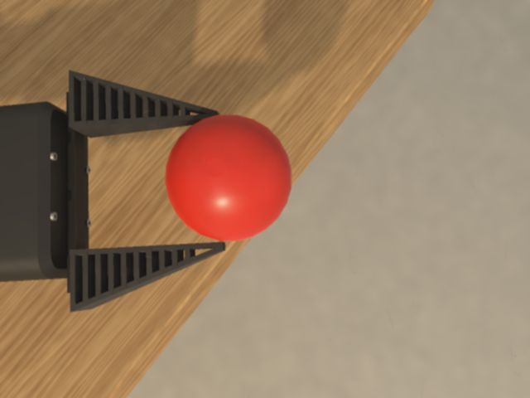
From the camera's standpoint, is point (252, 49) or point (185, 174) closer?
point (185, 174)

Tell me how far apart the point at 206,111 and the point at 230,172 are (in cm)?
5.7

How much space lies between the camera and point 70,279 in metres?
0.320

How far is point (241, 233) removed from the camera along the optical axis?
1.005 ft

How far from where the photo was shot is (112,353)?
426mm

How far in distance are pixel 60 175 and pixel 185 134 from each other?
0.081 meters

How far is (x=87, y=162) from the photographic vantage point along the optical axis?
0.366m

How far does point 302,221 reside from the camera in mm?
1303

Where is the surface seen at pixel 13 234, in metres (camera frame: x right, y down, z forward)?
(-0.137, 0.019, 0.312)

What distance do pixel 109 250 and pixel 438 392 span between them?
37.71 inches

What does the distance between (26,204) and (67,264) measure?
42 millimetres

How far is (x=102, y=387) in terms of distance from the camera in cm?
41.4

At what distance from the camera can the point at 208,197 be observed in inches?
11.50

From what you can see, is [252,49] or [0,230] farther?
[252,49]

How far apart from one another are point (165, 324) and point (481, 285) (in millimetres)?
938

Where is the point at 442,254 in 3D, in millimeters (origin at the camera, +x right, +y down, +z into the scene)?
(385, 119, 1241)

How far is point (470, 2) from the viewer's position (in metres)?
1.580

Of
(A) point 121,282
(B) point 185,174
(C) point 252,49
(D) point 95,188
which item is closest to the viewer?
(B) point 185,174

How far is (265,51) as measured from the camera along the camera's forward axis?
554 mm

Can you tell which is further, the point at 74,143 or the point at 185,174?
the point at 74,143

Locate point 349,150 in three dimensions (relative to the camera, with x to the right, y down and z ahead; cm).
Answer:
(20.5, -11.7, 138.3)

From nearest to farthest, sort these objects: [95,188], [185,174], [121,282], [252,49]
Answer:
1. [185,174]
2. [121,282]
3. [95,188]
4. [252,49]

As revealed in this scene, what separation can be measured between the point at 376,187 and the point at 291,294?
325 millimetres
